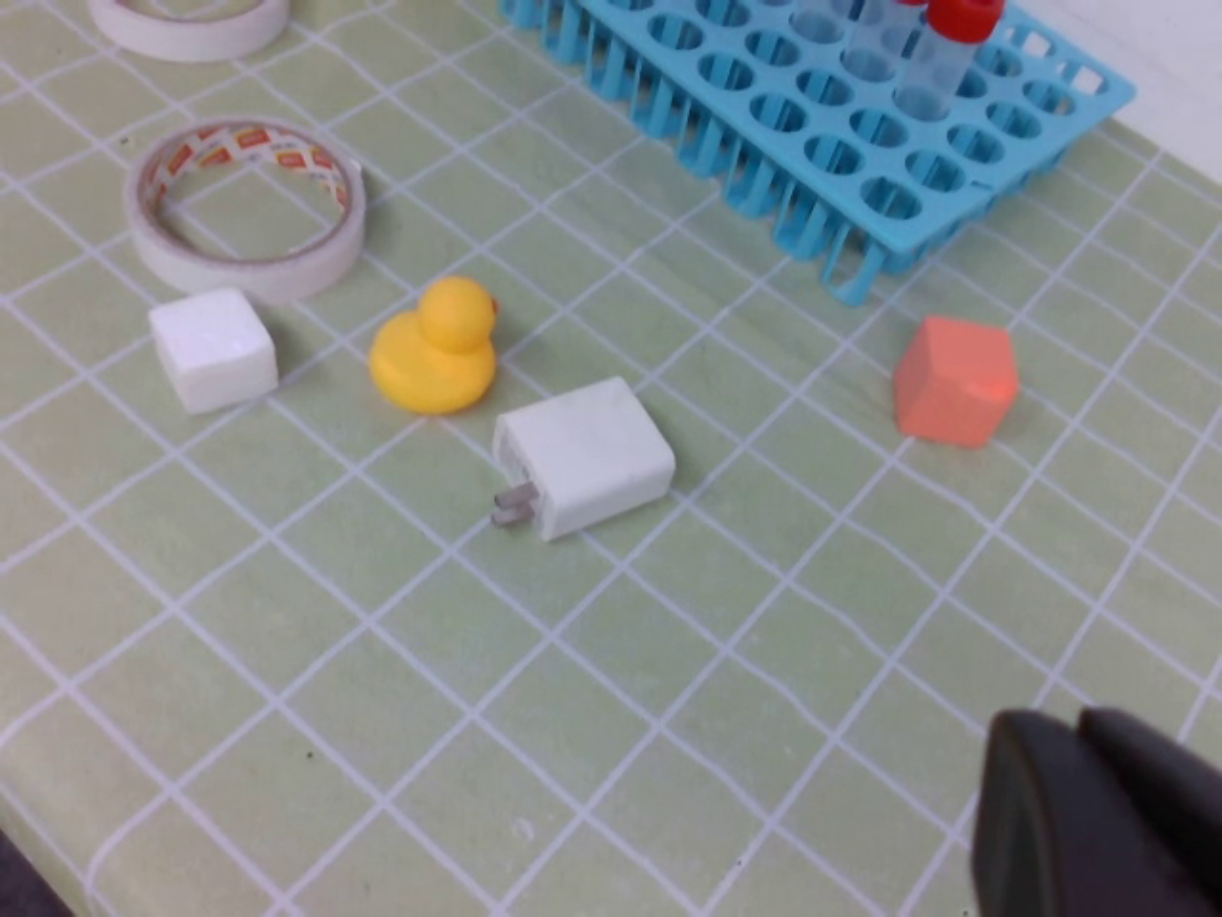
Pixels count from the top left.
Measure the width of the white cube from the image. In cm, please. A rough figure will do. 4
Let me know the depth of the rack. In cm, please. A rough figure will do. 53
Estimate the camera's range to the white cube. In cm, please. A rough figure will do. 42
